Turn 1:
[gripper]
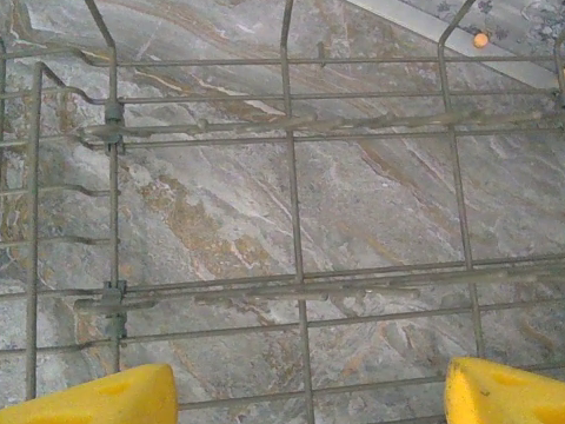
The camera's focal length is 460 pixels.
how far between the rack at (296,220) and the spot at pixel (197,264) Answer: Roughly 72 mm.
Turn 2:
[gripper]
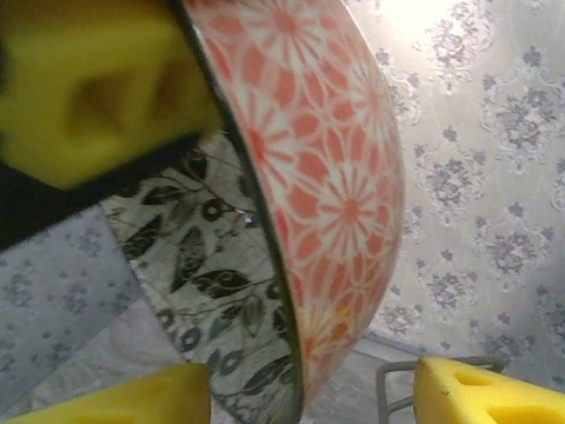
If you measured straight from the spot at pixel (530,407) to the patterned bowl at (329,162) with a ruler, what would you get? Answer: Approximately 49 mm.
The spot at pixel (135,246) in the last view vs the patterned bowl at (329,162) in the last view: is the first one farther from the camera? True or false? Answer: true
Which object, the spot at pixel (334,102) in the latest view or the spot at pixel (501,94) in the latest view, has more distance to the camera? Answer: I'd go with the spot at pixel (501,94) in the latest view.
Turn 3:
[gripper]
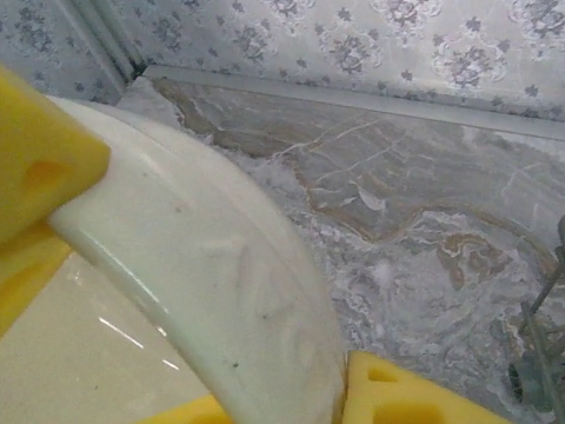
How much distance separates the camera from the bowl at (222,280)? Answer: It's about 61 mm away.
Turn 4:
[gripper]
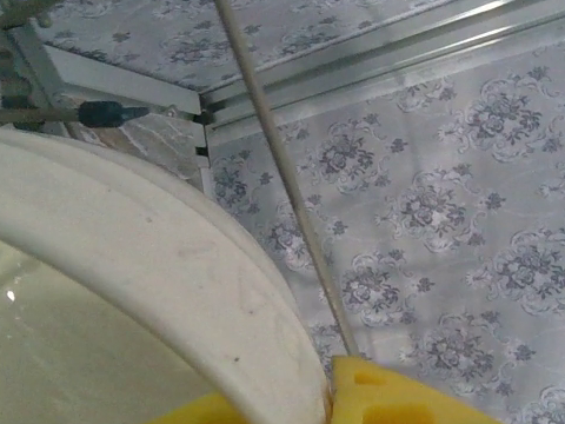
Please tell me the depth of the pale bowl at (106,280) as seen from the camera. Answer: 51 mm or so.
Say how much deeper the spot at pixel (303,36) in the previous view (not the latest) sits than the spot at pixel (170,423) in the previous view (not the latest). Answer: Around 397 mm deeper.
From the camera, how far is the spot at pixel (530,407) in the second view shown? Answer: 69 mm, roughly.
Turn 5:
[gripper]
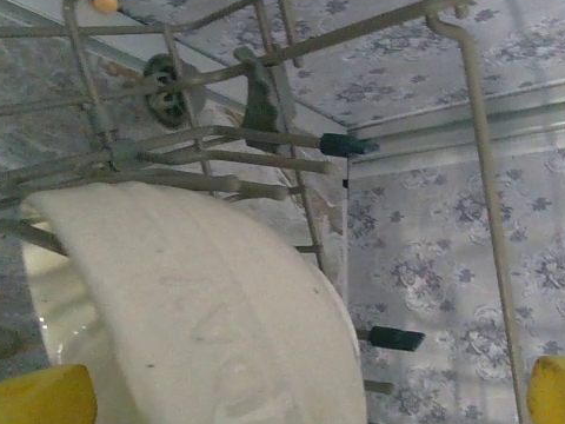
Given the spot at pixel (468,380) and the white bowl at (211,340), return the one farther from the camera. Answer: The spot at pixel (468,380), it's more distant.
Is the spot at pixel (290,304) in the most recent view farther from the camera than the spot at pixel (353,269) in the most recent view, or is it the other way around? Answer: I think the spot at pixel (353,269) in the most recent view.
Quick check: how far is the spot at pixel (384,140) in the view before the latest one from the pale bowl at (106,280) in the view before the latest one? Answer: Around 351 mm.
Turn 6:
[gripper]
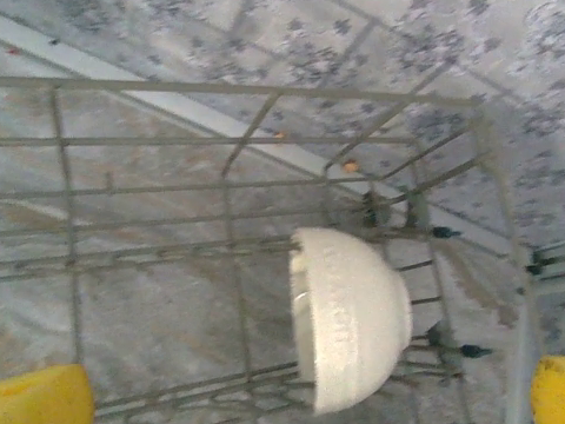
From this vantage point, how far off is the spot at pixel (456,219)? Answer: Estimated at 502 mm.
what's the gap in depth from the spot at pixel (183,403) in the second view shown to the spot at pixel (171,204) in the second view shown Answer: About 79 mm.
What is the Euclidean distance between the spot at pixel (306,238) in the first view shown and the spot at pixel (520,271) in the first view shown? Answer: approx 158 mm
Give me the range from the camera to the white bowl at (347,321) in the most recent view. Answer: 238 mm from the camera.
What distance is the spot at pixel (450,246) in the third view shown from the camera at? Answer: Roughly 362 mm from the viewpoint.
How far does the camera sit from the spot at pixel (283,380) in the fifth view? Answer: The spot at pixel (283,380) in the fifth view sits about 80 mm away.
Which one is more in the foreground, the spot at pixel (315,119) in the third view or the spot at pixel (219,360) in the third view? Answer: The spot at pixel (219,360) in the third view is nearer.
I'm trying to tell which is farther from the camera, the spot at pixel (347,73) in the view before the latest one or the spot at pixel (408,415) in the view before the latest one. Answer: The spot at pixel (408,415) in the view before the latest one sits farther back.
